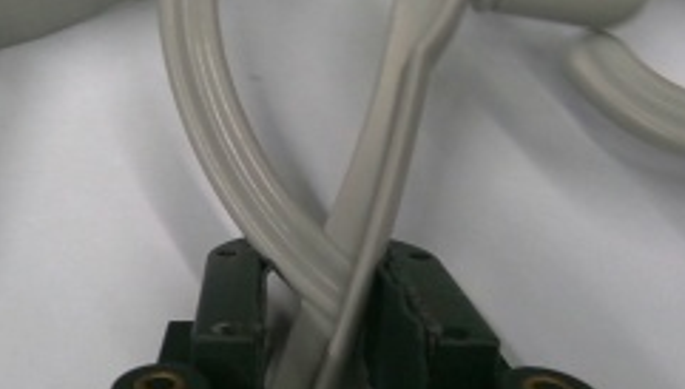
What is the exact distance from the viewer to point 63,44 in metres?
0.130

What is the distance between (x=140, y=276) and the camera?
0.373 ft

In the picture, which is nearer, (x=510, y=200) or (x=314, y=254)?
(x=314, y=254)

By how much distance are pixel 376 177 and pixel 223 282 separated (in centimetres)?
2.6

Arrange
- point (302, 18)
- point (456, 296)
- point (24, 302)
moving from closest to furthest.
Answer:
point (456, 296)
point (24, 302)
point (302, 18)

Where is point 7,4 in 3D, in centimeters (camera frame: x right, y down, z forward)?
(-6.6, -3.8, 11.7)

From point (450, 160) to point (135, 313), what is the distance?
69mm

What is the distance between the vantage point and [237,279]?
0.258ft

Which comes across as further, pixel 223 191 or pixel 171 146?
pixel 171 146

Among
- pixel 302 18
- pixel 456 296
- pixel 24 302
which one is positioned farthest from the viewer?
pixel 302 18

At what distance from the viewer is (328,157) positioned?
126 mm

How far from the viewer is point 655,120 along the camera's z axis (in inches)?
4.52

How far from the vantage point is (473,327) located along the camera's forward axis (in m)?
0.070

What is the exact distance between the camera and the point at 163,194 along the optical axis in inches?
4.73

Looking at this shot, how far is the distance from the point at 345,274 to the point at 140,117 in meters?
0.065

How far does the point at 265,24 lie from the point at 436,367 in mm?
93

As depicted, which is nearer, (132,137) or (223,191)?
(223,191)

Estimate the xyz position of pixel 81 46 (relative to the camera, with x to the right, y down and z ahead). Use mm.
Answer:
(-57, -32, 130)

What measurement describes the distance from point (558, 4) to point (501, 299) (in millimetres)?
52

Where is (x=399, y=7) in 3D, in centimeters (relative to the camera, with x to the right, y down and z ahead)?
(0.8, -2.6, 9.1)

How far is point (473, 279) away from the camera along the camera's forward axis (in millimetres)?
120

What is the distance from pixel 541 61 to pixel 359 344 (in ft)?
0.255

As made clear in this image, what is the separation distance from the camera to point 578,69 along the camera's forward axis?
117mm
